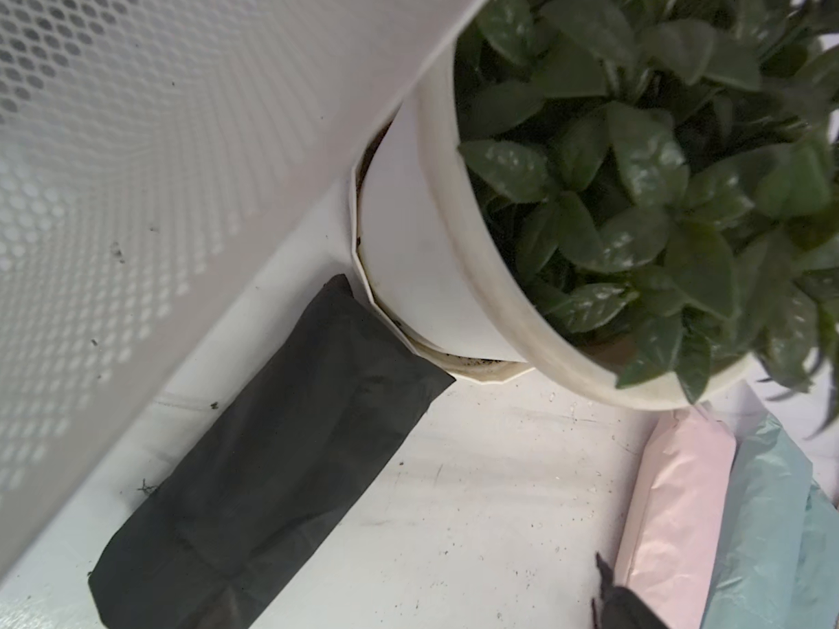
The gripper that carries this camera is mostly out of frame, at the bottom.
<question>side-to-side offset of the black sleeve @ (271, 458) from fingertips
Use centimetres. Format: JSON Positive means right.</question>
<answer>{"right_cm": -6.4}</answer>
<question>So how far away from us is the black sleeve @ (271, 458) in this picture? Use centimetres. Format: JSON</question>
<answer>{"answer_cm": 19.1}</answer>
